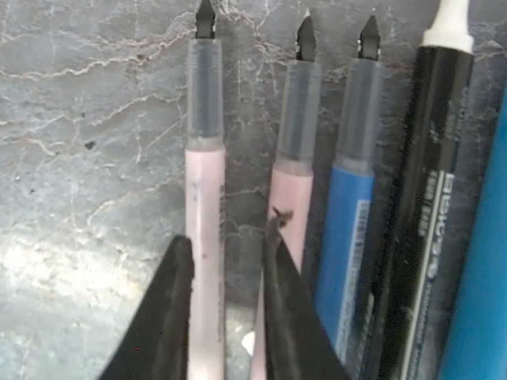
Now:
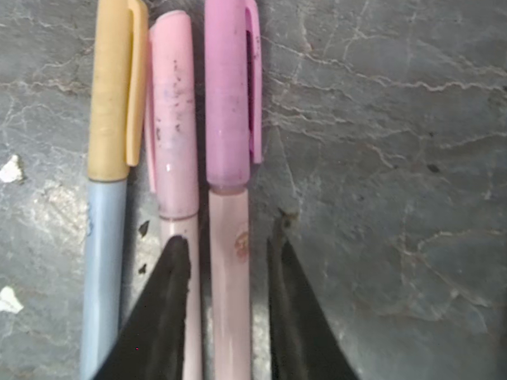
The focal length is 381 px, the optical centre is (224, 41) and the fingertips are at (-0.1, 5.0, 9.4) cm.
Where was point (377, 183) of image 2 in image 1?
[43, 173]
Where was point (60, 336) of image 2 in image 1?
out of view
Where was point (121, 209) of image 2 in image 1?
out of view
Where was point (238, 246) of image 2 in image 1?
out of view
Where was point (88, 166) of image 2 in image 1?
out of view
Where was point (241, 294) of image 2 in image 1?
out of view
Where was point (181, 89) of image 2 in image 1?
out of view
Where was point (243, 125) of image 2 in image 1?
out of view
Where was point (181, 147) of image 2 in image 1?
out of view
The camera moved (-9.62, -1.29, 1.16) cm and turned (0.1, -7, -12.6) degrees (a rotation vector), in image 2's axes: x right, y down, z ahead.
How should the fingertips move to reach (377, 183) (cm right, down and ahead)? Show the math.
In image 1: (43, 173)
Lens distortion: small
With the camera's turn undone = (43, 173) rotated by (-0.1, 7, 12.6) degrees = (74, 131)
Disparity in x = 74 - 377 = -303 px
Pixels from centre = 74 - 224 = -150 px
Depth = (focal length * move right - pixels from centre * move ahead) / disparity = (381 * (-9.62) - (-150) * 1.16) / (-303) = (-3665.22 - (-174)) / (-303) = -3491.22 / (-303) = 11.5 cm
Right of the camera ≈ 4.7 cm
Down from the camera ≈ 4.0 cm
Offset = (right, down, depth) - fingertips = (4.7, 4.0, 11.5) - (-0.1, 5.0, 9.4) = (4.8, -1.0, 2.1) cm
Between the fingers? no
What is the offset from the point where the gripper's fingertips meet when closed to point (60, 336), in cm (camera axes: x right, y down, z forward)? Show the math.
In image 1: out of view, so can't triangulate
Depth ≈ 12.6 cm
Right of the camera ≈ -5.5 cm
Down from the camera ≈ 9.2 cm
Offset = (right, down, depth) - fingertips = (-5.5, 9.2, 12.6) - (-0.1, 5.0, 9.4) = (-5.4, 4.2, 3.2) cm
Between the fingers? no
